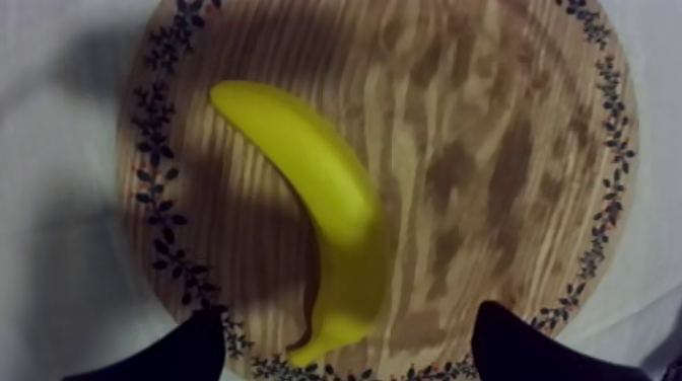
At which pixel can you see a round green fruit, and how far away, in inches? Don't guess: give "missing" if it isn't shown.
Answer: missing
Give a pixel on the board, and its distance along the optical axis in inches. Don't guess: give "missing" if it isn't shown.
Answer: x=477, y=152, 9.2 in
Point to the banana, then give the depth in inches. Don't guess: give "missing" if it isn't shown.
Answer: x=315, y=193, 8.0 in
